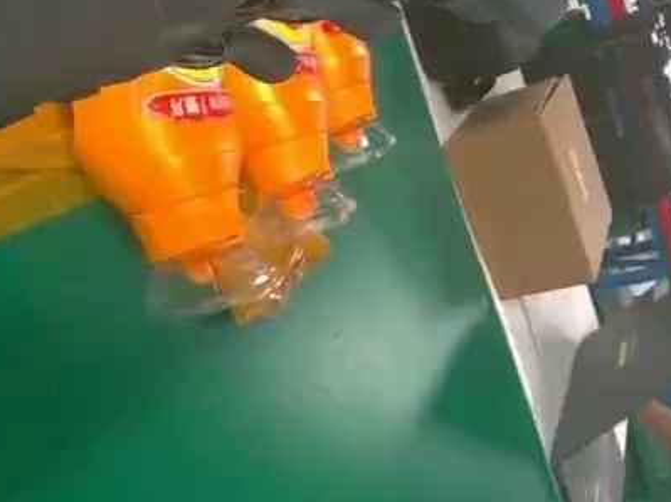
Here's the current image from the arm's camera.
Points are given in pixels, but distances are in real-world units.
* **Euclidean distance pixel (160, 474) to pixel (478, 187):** 0.578 meters
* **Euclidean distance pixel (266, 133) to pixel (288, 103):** 0.023 meters
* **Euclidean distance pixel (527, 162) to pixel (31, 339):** 0.625 meters
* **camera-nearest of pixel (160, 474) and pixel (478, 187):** pixel (160, 474)
